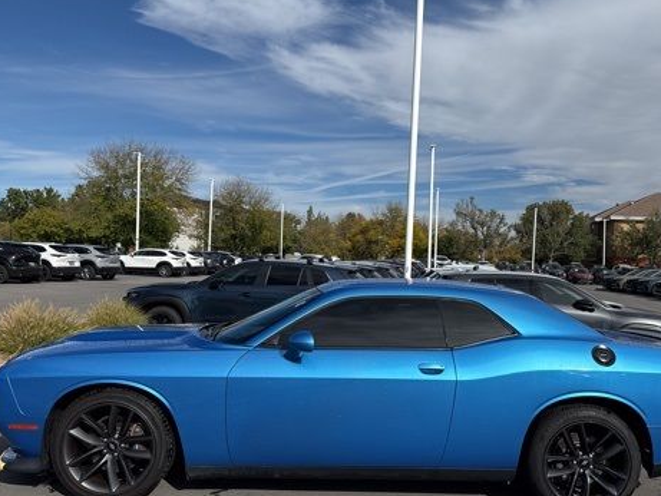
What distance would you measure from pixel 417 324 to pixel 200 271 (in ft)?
142

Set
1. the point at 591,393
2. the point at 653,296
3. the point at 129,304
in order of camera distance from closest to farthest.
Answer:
1. the point at 591,393
2. the point at 129,304
3. the point at 653,296

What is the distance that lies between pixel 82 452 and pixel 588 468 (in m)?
3.28

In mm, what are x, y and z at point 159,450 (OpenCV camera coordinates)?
(-1080, 1289, 4629)

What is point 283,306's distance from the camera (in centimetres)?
528

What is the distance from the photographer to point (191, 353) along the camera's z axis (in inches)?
187

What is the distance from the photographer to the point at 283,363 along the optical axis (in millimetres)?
4607

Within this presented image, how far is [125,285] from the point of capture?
103ft

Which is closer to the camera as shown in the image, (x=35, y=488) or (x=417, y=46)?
(x=35, y=488)

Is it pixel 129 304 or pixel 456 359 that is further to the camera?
pixel 129 304

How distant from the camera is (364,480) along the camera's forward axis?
201 inches

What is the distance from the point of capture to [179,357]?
15.5 feet

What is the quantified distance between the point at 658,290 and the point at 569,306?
32.4 metres

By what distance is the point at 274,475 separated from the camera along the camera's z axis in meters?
4.63

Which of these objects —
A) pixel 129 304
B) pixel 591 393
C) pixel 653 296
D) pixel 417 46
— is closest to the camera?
pixel 591 393

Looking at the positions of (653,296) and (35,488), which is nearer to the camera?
(35,488)

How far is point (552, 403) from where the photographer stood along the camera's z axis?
4549 mm

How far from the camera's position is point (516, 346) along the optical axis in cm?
466

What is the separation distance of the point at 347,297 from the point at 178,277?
3865cm

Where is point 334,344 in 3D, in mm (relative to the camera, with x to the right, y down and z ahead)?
(29, 634, 4718)

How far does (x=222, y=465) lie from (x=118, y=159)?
58.1 meters

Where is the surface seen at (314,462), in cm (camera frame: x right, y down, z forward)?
(-10, 136, 457)

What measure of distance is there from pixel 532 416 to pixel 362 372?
1.14 metres
